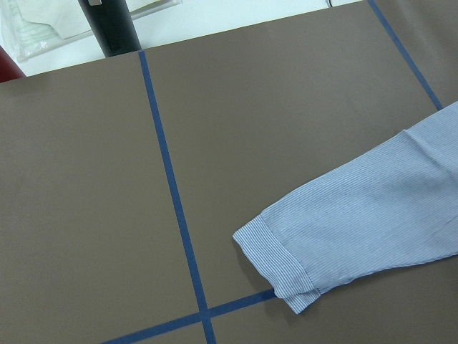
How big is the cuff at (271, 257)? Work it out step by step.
True size ~ 11.4 cm
Endpoints: (246, 224), (308, 305)
Size in the image = sqrt((308 - 246)**2 + (305 - 224)**2) = 102 px
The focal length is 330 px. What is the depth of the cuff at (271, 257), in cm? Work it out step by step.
Depth = focal length * true size / size in the image = 330 * 11.4 / 102 = 36.9 cm
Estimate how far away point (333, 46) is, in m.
0.530
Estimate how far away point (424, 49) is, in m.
0.525
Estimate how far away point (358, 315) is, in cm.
37.6
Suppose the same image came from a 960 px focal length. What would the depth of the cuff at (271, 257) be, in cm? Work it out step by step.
Depth = focal length * true size / size in the image = 960 * 11.4 / 102 = 107.3 cm
